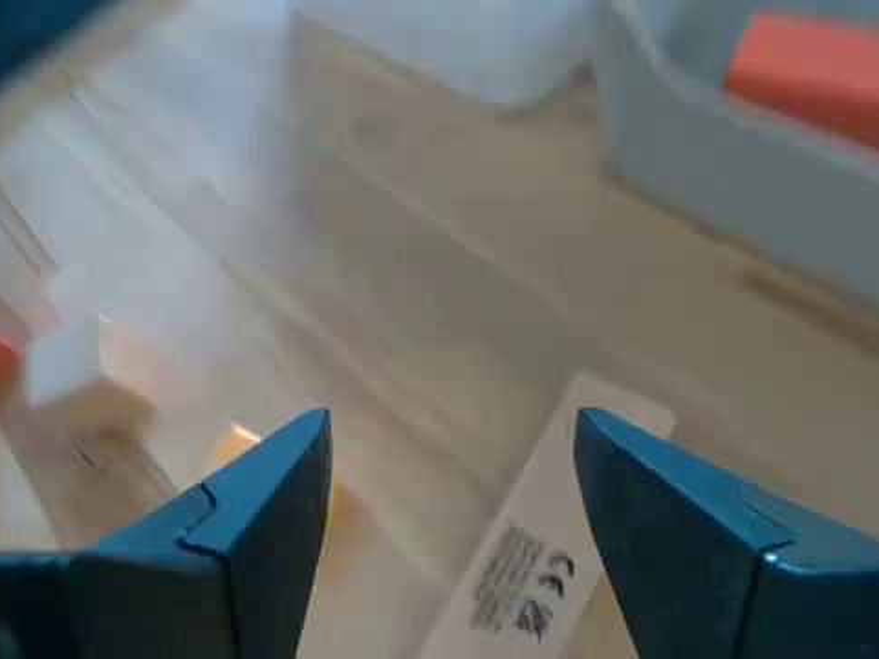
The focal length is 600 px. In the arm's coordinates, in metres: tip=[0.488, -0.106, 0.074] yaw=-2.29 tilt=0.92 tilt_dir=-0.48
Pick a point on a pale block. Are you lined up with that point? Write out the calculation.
Pale block: pixel (528, 548)
Going straight down, the gripper lands at: (518, 528)
Gap right in the image ~ 0.002 m
Gap up in the image ~ -0.006 m
Image right, in the arm's axes = (cos(yaw), sin(yaw)) = (cos(-2.29), sin(-2.29)) = (-0.659, -0.752)
Image up, in the arm's axes = (-sin(yaw), cos(yaw)) = (0.752, -0.659)
Move = gap right * image right + gap up * image up = 0.002 * (-0.659, -0.752) + (-0.006) * (0.752, -0.659) = (-0.006, 0.002) m
Goal = tip + move = (0.488, -0.106) + (-0.006, 0.002) = (0.482, -0.104) m
Distance to move = sqrt((-0.006)**2 + 0.002**2) = 0.006 m
Lined up (within 0.02 m)? 0.006 < 0.02, so yes
